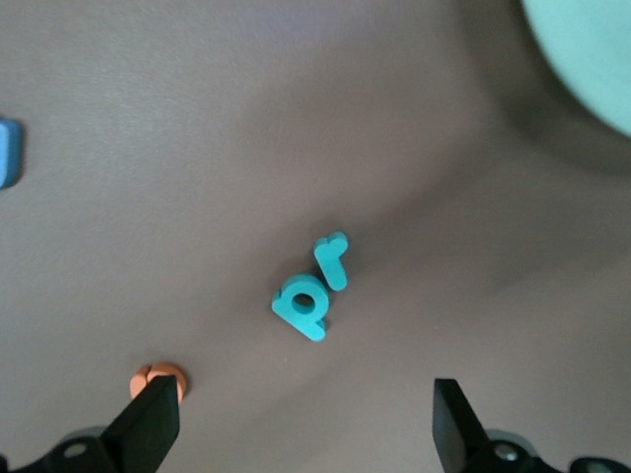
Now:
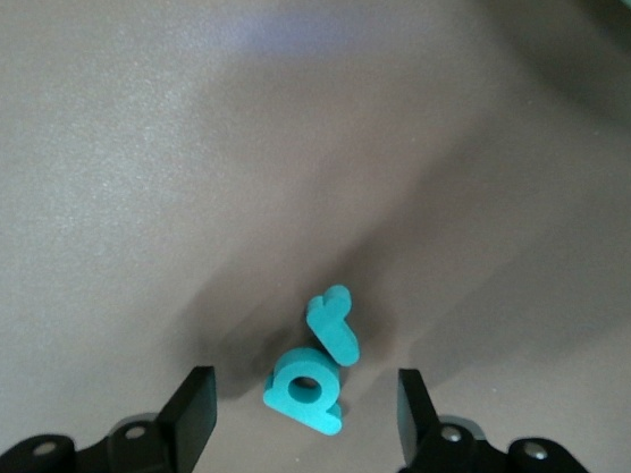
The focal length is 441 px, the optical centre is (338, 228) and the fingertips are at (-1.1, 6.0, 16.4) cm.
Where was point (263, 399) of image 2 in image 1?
[272, 306]
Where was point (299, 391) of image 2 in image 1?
[298, 304]
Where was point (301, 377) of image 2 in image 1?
[302, 293]
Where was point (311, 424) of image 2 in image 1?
[303, 331]
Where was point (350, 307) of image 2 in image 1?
[345, 249]
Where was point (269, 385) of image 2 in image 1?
[278, 296]
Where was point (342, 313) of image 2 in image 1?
[339, 252]
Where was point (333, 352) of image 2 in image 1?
[328, 278]
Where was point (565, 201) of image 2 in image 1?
[509, 198]
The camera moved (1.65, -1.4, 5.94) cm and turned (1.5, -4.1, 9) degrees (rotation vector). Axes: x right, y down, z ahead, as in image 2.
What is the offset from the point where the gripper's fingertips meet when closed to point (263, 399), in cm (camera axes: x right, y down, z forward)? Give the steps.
In image 1: (272, 306)
Lens distortion: small
Without the rotation = (272, 306) rotated by (-1.5, 4.1, -9) degrees = (317, 324)
Parallax in y = 324 - 399 = -75 px
Pixels from centre = 324 - 228 = 96 px
Depth = (focal length * move down - pixels from centre * move ahead) / parallax = (441 * (-1.4) - 96 * 5.94) / (-75) = (-617.4 - 570.24) / (-75) = -1187.64 / (-75) = 15.8 cm
Right of the camera = (x - centre x) * depth / focal length = (263 - 338) * 15.8 / 441 = -2.7 cm
Down from the camera = (y - centre y) * depth / focal length = (399 - 228) * 15.8 / 441 = 6.1 cm
From the fingertips = (right, down, depth) - fingertips = (-2.7, 6.1, 15.8) - (-1.1, 6.0, 16.4) = (-1.6, 0.1, -0.6) cm
Between the fingers? yes
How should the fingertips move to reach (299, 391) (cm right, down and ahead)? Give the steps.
In image 1: (298, 304)
Lens distortion: small
Without the rotation = (298, 304) rotated by (-1.5, 4.1, -9) degrees = (343, 319)
Parallax in y = 319 - 391 = -72 px
Pixels from centre = 319 - 228 = 91 px
Depth = (focal length * move down - pixels from centre * move ahead) / parallax = (441 * (-1.4) - 91 * 5.94) / (-72) = (-617.4 - 540.54) / (-72) = -1157.94 / (-72) = 16.1 cm
Right of the camera = (x - centre x) * depth / focal length = (299 - 338) * 16.1 / 441 = -1.4 cm
Down from the camera = (y - centre y) * depth / focal length = (391 - 228) * 16.1 / 441 = 6.0 cm
From the fingertips = (right, down, depth) - fingertips = (-1.4, 6.0, 16.1) - (-1.1, 6.0, 16.4) = (-0.3, 0.0, -0.3) cm
Between the fingers? yes
